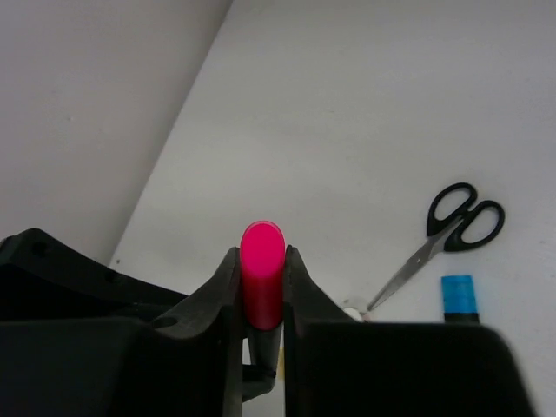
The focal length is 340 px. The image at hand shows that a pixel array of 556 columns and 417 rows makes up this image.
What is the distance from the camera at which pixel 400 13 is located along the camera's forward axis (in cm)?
44.4

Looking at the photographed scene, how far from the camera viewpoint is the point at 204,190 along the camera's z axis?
592 mm

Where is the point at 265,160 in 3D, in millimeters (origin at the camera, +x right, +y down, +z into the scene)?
(-21, -76, 517)

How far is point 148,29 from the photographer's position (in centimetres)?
68.3

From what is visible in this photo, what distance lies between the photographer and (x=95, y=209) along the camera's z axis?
711mm

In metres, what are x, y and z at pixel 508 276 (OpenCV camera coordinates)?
(0.193, 0.055, 0.285)

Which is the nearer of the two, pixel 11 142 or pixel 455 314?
pixel 455 314

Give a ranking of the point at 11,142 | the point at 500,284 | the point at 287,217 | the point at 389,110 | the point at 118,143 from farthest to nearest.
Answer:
the point at 118,143 → the point at 11,142 → the point at 287,217 → the point at 389,110 → the point at 500,284

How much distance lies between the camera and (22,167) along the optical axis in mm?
607

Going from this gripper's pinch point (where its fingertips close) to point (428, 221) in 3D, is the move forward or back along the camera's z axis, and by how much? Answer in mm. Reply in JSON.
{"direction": "forward", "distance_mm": 187}

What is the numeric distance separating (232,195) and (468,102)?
0.34m

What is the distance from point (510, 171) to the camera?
0.31 m

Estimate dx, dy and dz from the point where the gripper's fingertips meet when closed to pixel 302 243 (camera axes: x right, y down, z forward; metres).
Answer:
(0.034, 0.022, 0.279)

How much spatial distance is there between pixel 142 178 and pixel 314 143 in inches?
18.04

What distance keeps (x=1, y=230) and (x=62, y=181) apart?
133 millimetres

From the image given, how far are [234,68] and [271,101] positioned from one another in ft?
0.52

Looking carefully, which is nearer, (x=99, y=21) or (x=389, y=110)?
(x=389, y=110)

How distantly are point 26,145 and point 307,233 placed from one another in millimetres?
534

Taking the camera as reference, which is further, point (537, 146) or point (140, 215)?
point (140, 215)

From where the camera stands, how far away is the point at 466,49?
371 mm

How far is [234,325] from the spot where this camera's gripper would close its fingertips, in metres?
0.07

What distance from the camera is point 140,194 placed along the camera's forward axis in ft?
2.52

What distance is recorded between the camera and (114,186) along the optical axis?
72.4 cm

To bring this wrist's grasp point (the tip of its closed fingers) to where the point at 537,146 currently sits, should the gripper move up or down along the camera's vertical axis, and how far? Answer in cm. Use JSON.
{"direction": "up", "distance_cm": 7.7}

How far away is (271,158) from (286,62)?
17.3 cm

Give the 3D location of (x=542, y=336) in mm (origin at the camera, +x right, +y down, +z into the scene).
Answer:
(202, 96, 260)

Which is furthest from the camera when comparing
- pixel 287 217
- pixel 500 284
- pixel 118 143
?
pixel 118 143
